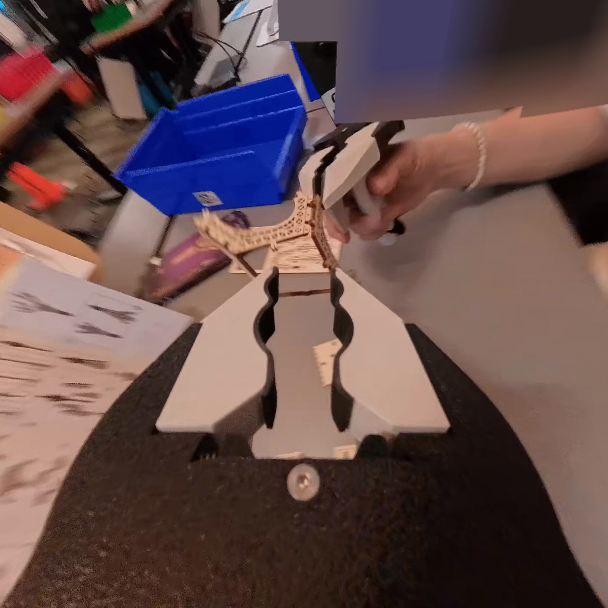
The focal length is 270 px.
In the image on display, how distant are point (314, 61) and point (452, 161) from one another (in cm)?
15.9

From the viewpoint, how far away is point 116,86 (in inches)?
99.36

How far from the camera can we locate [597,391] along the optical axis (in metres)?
0.215

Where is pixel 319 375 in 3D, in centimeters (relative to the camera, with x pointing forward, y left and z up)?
(29.3, -1.7, -7.7)

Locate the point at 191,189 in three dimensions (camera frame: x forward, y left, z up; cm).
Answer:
(44.9, 19.0, 19.5)

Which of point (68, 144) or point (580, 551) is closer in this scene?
point (580, 551)

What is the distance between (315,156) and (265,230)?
0.119 metres

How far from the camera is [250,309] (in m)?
0.102

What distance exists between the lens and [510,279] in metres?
0.277

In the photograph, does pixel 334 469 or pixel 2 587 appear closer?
pixel 334 469

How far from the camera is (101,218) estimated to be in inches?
85.83

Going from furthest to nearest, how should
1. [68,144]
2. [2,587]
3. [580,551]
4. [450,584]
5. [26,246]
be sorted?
[68,144]
[26,246]
[2,587]
[580,551]
[450,584]

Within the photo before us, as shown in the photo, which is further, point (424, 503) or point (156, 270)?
point (156, 270)

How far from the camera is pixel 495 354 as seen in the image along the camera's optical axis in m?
0.250

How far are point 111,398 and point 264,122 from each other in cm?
52.7

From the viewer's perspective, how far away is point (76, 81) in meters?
3.829

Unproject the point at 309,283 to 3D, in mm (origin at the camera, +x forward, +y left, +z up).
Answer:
(353, -7, 27)

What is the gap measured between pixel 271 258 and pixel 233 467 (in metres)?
0.357

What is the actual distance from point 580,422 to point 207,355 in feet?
0.944

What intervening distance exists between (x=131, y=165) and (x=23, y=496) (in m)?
0.490

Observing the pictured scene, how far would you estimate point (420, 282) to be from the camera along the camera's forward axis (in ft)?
1.004

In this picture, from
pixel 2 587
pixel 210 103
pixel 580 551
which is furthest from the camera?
pixel 210 103

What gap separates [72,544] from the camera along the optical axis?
46 mm
